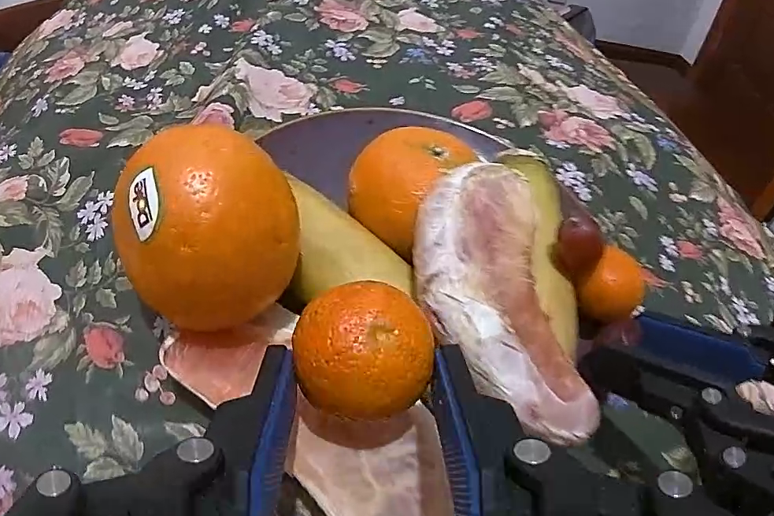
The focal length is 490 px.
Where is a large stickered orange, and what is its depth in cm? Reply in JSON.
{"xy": [205, 221], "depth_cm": 12.7}
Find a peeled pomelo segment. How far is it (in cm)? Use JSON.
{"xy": [476, 221], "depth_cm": 15.7}
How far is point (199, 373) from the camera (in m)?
0.143
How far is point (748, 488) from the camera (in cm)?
7.6
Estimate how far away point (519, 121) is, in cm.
30.3
